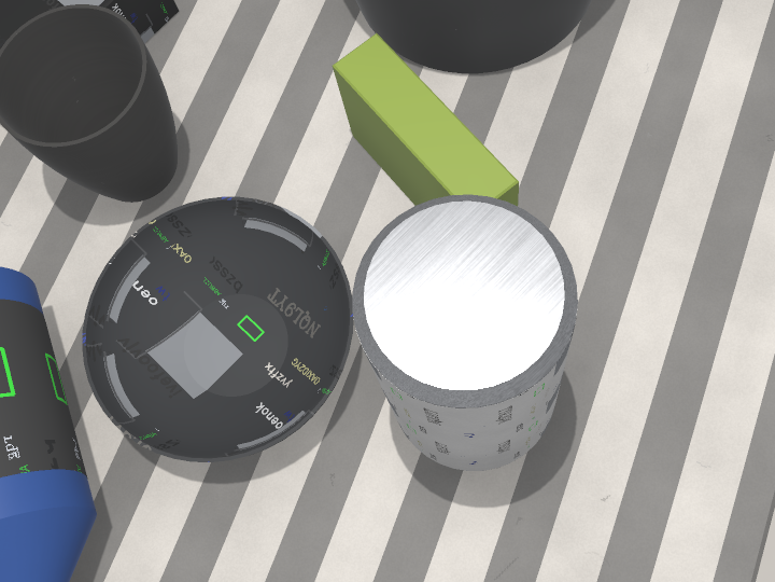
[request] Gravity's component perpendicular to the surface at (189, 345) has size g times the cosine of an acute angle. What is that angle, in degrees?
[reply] 1 deg.
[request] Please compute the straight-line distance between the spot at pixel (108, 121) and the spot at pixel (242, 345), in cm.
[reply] 12.6 centimeters.
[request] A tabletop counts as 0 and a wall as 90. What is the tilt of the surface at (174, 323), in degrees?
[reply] 30 deg.
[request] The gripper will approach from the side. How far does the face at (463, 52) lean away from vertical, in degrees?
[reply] 7 deg.
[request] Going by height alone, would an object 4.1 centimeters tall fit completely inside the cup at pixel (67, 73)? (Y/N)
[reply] Y.
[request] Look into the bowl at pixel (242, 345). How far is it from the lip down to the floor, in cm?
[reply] 3.0 centimeters.
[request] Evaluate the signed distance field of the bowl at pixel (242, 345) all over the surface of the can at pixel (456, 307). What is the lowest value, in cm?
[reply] 1.4 centimeters.
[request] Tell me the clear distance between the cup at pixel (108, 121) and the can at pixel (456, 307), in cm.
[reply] 12.4 centimeters.
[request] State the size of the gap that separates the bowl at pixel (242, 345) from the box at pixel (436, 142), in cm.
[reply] 4.3 centimeters.
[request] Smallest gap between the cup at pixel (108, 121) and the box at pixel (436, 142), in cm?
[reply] 7.0 centimeters.
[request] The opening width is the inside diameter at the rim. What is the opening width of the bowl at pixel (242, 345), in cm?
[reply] 10.7 centimeters.
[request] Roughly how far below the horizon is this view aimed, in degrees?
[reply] 70 deg.
